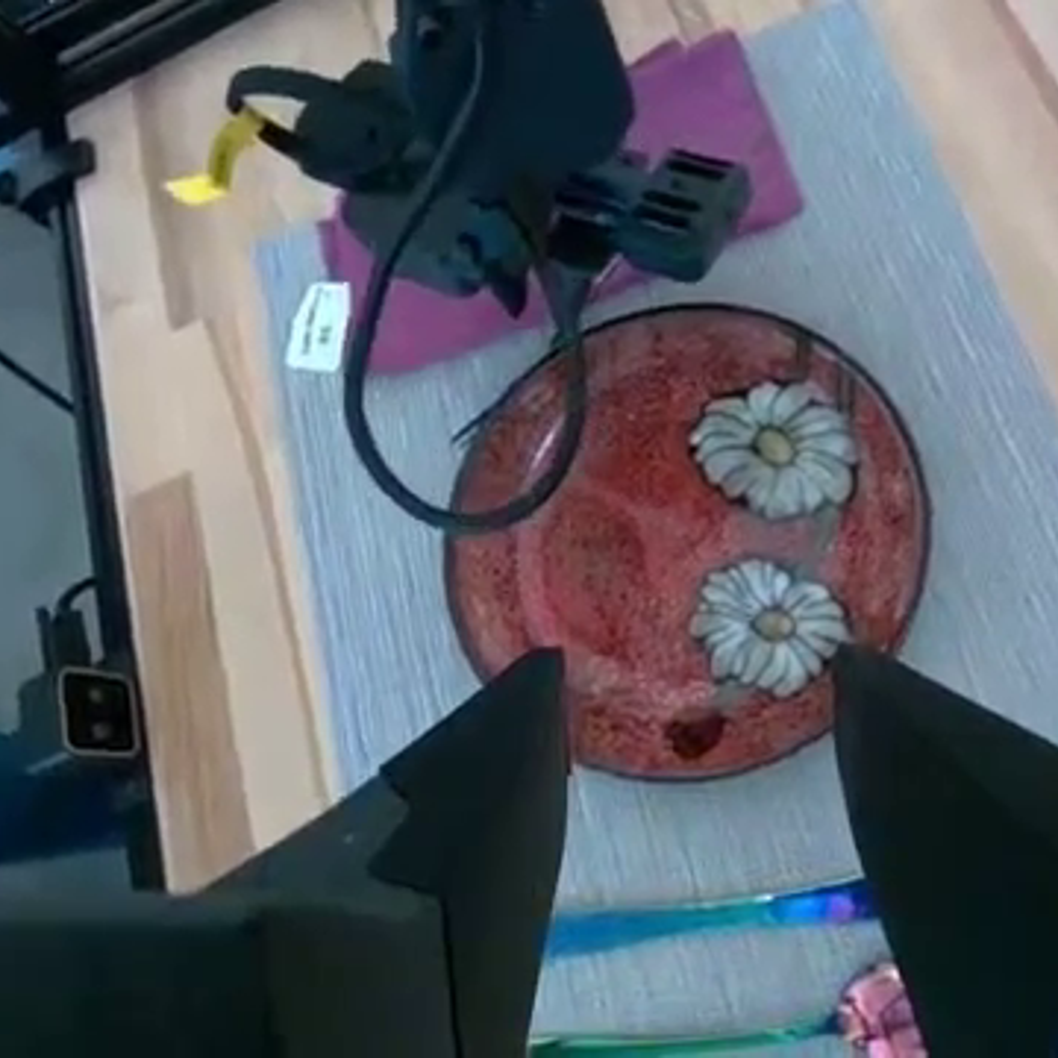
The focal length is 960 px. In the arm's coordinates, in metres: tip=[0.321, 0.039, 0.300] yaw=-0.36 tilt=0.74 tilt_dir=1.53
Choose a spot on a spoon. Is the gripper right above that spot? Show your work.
Spoon: at (871, 1009)
Going straight down, the gripper lands at: (855, 820)
Error right in the image ≈ 0.001 m
Error up in the image ≈ -0.069 m
Image right, in the arm's axes = (cos(yaw), sin(yaw)) = (cos(-0.36), sin(-0.36)) = (0.936, -0.352)
Image up, in the arm's axes = (-sin(yaw), cos(yaw)) = (0.352, 0.936)
Move = error right × image right + error up × image up = 0.001 × (0.936, -0.352) + (-0.069) × (0.352, 0.936) = (-0.023, -0.065) m
New position = tip + move = (0.321, 0.039) + (-0.023, -0.065) = (0.298, -0.026) m
Distance to move = √((-0.023)² + (-0.065)²) = 0.069 m
Lined up (within 0.02 m)? 0.069 ≥ 0.02, so no
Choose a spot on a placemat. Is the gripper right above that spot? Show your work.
Placemat: at (1033, 627)
Going straight down, the gripper lands at: (855, 820)
Error right in the image ≈ 0.077 m
Error up in the image ≈ 0.074 m
Image right, in the arm's axes = (cos(yaw), sin(yaw)) = (cos(-0.36), sin(-0.36)) = (0.936, -0.352)
Image up, in the arm's axes = (-sin(yaw), cos(yaw)) = (0.352, 0.936)
Move = error right × image right + error up × image up = 0.077 × (0.936, -0.352) + 0.074 × (0.352, 0.936) = (0.098, 0.042) m
New position = tip + move = (0.321, 0.039) + (0.098, 0.042) = (0.419, 0.081) m
Distance to move = √(0.098² + 0.042²) = 0.107 m
Lined up (within 0.02 m)? 0.107 ≥ 0.02, so no
